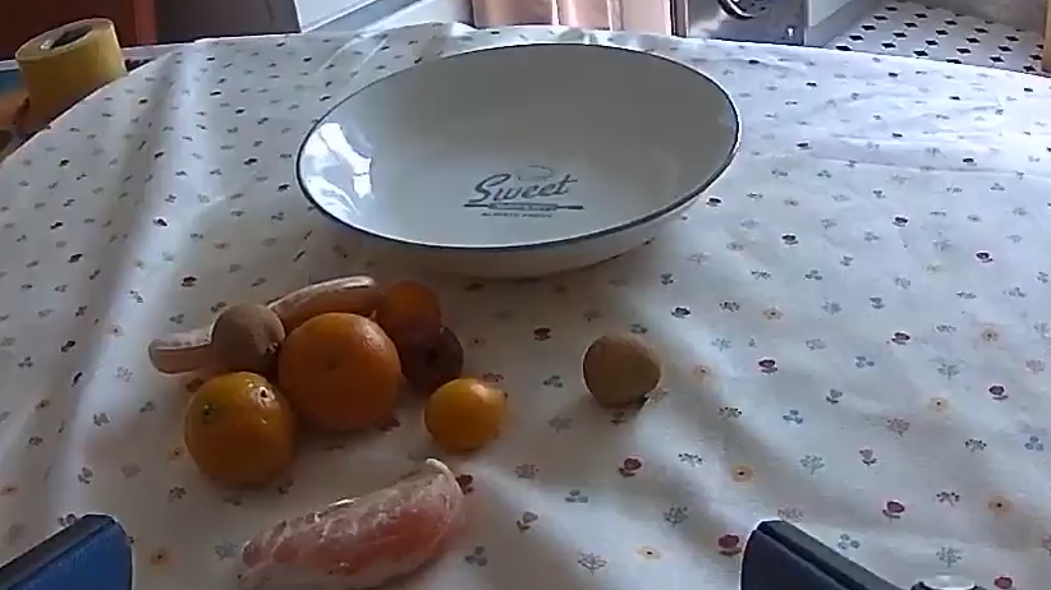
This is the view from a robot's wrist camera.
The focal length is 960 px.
est. length of the peeled citrus segment:
2.9 inches
the peeled citrus segment aperture needed:
1.2 inches
more remote of the peeled citrus segment and the yellow tape roll:
the yellow tape roll
